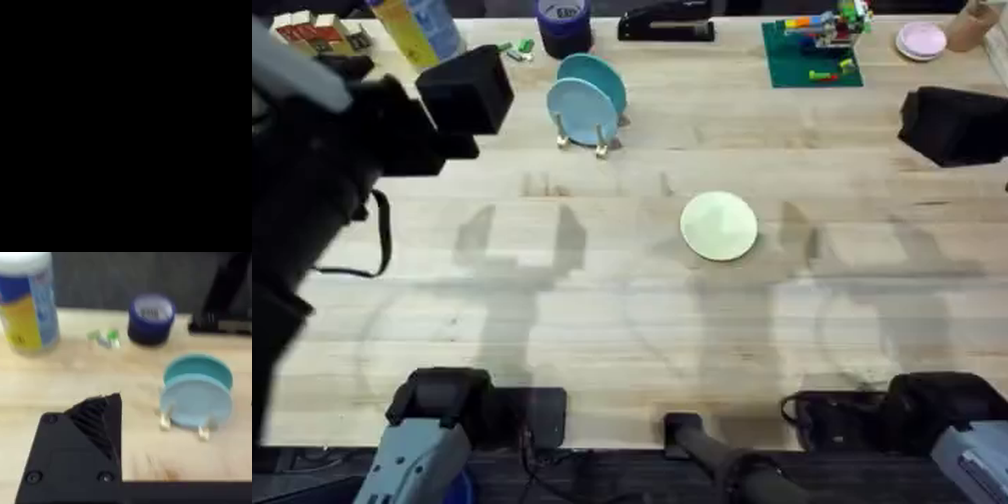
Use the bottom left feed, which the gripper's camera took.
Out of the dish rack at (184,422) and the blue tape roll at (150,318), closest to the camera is the dish rack.
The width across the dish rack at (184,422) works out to 11 centimetres.
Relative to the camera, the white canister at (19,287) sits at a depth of 46 centimetres.
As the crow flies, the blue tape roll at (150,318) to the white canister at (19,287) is 25 centimetres.
